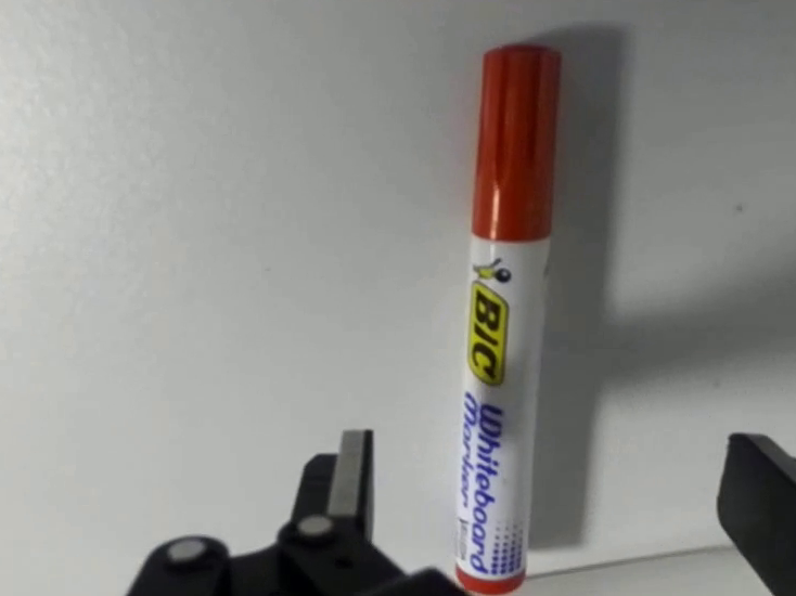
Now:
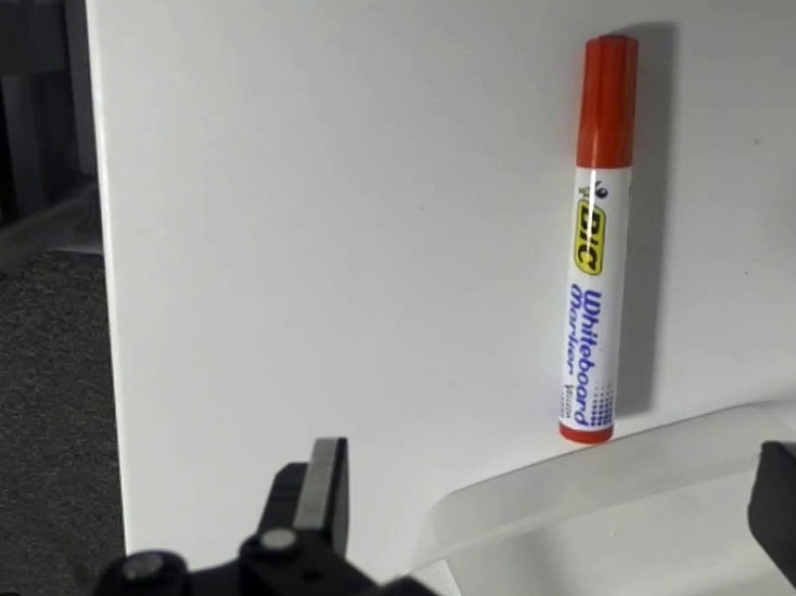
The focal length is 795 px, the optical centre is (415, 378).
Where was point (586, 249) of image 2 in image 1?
[482, 350]
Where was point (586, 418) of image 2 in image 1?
[485, 564]
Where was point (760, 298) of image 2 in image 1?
[735, 422]
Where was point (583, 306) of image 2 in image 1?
[480, 423]
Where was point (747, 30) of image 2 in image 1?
[729, 49]
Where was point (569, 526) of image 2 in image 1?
out of view
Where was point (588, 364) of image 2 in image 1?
[486, 498]
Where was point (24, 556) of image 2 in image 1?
hidden
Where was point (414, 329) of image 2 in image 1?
[265, 427]
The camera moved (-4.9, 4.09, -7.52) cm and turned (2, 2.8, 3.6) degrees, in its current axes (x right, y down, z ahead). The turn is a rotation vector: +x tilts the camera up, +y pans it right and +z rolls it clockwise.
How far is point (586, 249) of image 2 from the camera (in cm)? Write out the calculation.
In image 1: (482, 350)
Lens distortion: small
Corrected for the turn = (482, 350) rotated by (-2, -2.8, -3.6) degrees = (442, 375)
Shift in x = 442 − 586 = -144 px
Pixels from centre = 442 − 415 = 27 px
Depth = (focal length × move right − pixels from centre × move ahead) ÷ shift = (795 × (-4.9) − 27 × (-7.52)) ÷ (-144) = (-3895.5 − (-203.04)) ÷ (-144) = -3692.46 ÷ (-144) = 25.6 cm
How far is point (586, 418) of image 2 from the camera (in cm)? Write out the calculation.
In image 1: (485, 564)
Lens distortion: small
Corrected for the turn = (485, 564) rotated by (-2, -2.8, -3.6) degrees = (459, 589)
Shift in y = 589 − 418 = 171 px
Pixels from centre = 589 − 378 = 211 px
Depth = (focal length × move down − pixels from centre × move ahead) ÷ shift = (795 × 4.09 − 211 × (-7.52)) ÷ 171 = (3251.55 − (-1586.72)) ÷ 171 = 4838.27 ÷ 171 = 28.3 cm
